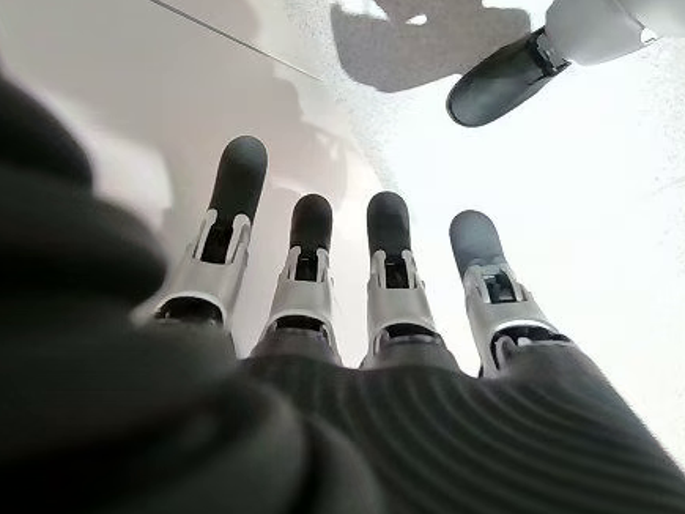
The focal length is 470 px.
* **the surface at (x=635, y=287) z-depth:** 56.8cm
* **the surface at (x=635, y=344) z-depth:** 58.1cm
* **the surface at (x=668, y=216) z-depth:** 54.9cm
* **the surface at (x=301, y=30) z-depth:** 52.9cm
